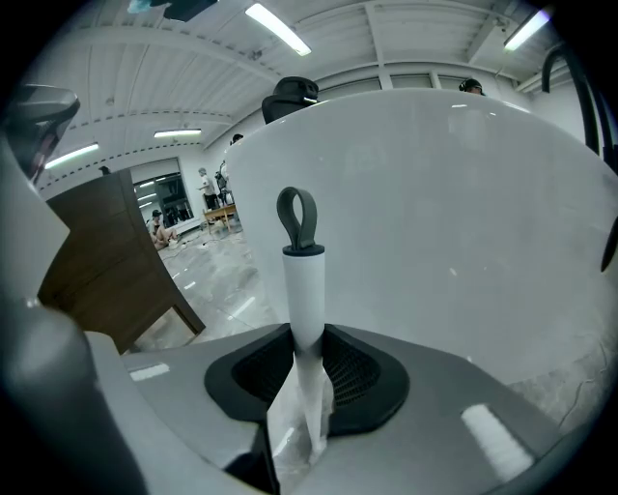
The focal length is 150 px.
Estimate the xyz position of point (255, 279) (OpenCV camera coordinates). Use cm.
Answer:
(-34.8, 19.2, 88.9)

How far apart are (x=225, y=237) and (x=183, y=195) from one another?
345.6cm

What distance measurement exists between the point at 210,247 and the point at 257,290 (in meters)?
1.416

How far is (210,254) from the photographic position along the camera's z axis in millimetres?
1490

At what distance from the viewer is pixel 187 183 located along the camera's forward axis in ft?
11.551

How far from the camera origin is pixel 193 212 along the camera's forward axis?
3.926 meters

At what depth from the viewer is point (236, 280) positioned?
0.907m

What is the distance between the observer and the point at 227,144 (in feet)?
11.446

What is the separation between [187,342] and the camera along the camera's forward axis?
0.470 metres

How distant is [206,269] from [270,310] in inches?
36.95

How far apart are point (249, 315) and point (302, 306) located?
0.660m

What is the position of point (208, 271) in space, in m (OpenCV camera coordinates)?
(-0.887, 0.186, 1.112)

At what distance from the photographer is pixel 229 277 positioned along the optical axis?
0.958 metres

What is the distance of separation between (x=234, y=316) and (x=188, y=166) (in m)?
5.270

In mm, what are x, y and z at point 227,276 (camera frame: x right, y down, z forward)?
(-610, 194, 985)

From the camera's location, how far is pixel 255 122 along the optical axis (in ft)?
9.591

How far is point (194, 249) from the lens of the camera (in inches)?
71.20

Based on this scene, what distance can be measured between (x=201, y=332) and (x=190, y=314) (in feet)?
0.342
